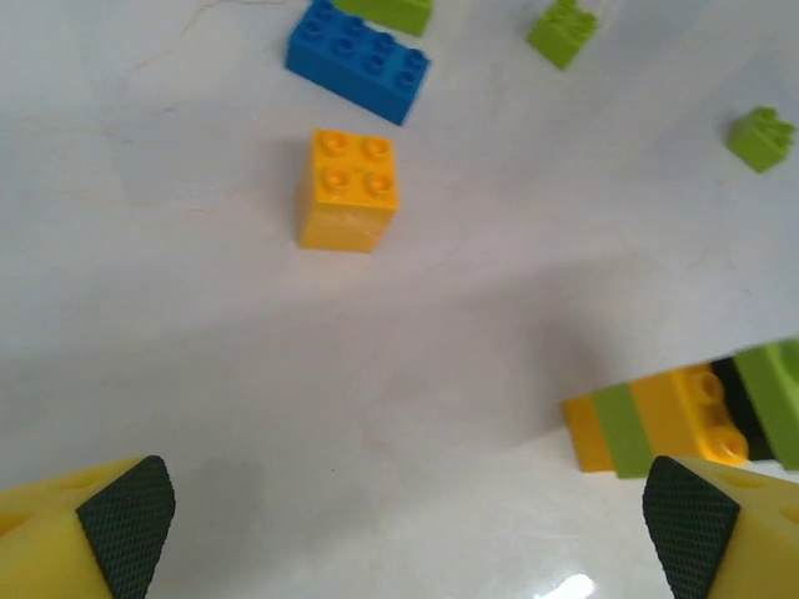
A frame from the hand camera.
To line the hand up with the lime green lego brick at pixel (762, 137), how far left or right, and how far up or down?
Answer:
Needs 23.6 cm right and 2.9 cm up to point at the lime green lego brick at pixel (762, 137).
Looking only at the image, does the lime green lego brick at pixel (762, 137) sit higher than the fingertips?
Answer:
Yes.
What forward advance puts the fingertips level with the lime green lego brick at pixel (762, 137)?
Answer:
Roughly 26.8 cm.
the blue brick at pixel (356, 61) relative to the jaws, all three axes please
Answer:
You'd move 2.3 cm left, 7.3 cm up and 18.3 cm forward.
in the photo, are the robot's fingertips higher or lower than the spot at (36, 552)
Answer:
In the photo, the robot's fingertips appear higher than the spot at (36, 552).
